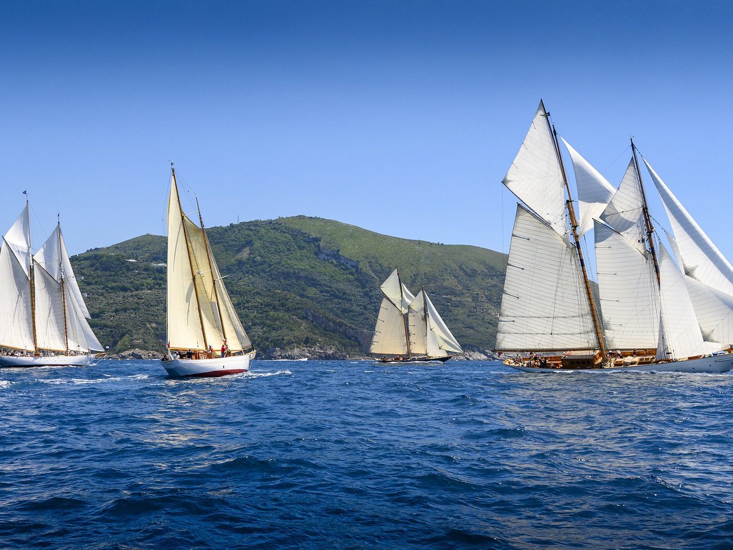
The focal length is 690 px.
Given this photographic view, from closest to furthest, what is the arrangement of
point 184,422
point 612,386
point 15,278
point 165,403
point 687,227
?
point 184,422, point 165,403, point 612,386, point 687,227, point 15,278

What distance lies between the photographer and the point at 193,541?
37.2 feet

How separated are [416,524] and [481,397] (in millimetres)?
27597

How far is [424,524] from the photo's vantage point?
12720mm

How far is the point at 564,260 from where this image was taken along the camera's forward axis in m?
57.1

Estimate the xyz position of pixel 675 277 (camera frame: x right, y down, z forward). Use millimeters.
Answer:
(22565, 180, 52184)

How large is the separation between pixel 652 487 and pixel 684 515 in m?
2.27

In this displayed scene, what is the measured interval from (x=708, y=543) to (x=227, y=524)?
819 cm

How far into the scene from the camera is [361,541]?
38.1 feet

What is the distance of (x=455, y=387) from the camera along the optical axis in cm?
4926

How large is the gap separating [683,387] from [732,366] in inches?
730

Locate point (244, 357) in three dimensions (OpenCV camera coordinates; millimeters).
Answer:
(-10563, 7104, 58691)

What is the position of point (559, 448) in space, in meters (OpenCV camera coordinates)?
(5.75, 5.23, 21.14)

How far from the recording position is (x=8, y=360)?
249 feet

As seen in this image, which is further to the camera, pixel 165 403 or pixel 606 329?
pixel 606 329

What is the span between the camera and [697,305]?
5433 cm

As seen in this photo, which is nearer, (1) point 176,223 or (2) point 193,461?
(2) point 193,461

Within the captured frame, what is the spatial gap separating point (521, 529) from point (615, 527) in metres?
1.73

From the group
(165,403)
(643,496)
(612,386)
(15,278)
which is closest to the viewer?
(643,496)

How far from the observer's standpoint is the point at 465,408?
33.4m

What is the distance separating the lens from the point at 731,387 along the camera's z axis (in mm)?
46364

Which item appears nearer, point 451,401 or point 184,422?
point 184,422

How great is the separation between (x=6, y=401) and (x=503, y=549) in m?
34.7
